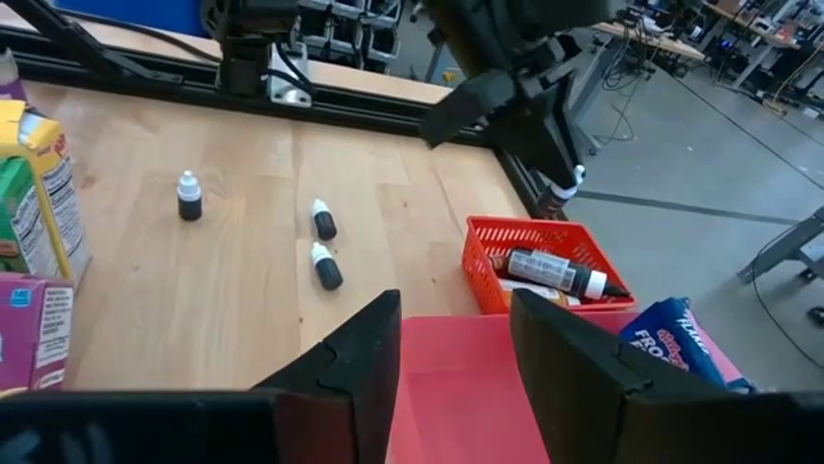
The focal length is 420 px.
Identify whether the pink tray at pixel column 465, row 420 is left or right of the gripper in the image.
Right
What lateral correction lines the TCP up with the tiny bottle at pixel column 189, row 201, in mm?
Left: 207 millimeters
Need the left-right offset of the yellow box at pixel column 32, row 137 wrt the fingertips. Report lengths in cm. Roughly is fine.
Left: 22 centimeters
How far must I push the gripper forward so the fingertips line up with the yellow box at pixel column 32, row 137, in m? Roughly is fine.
About 0.14 meters
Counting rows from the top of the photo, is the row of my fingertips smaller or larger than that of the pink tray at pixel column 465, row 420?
Smaller
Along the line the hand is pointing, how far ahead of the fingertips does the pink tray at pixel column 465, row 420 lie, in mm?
About 155 millimeters
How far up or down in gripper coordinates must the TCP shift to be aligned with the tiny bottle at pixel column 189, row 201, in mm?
Down: 45 millimeters
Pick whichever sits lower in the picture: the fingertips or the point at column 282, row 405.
The point at column 282, row 405
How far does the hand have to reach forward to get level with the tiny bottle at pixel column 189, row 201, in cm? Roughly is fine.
About 25 centimeters
